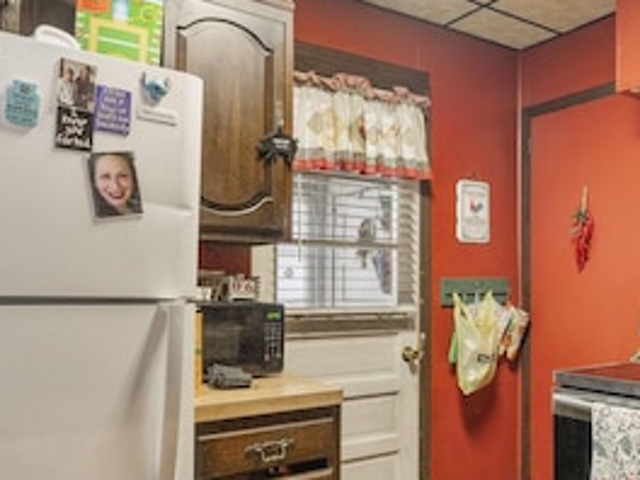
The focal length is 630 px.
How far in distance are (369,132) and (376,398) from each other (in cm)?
125

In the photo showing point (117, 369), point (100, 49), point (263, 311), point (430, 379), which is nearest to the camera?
point (117, 369)

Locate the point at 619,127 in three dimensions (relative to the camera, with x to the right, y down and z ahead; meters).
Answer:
(1.45, -0.53, 2.91)

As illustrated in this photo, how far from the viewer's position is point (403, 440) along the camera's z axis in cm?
296

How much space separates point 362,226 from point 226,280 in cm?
95

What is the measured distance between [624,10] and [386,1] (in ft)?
3.48

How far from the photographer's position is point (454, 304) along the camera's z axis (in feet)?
10.3

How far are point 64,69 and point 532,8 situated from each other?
7.70 feet

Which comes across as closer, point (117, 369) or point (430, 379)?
point (117, 369)

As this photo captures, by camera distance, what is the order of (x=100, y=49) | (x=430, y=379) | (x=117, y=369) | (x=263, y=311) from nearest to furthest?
(x=117, y=369), (x=100, y=49), (x=263, y=311), (x=430, y=379)

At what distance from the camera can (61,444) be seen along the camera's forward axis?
1255 mm

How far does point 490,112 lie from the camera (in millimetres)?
3422

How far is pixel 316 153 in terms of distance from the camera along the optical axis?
2842 mm

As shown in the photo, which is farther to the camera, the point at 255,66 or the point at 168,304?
the point at 255,66

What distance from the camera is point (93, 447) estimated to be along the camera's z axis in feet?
4.21

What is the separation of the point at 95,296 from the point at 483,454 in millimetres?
2488

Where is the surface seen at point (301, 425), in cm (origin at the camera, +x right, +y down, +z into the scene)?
(-4, 54, 176)

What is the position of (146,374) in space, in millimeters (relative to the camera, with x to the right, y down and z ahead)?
(-349, 291, 1350)

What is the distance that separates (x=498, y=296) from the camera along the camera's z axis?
3.32 m

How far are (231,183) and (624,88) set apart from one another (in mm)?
1666

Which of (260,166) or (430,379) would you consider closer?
(260,166)

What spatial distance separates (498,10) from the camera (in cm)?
306

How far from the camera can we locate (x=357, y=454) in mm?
2841
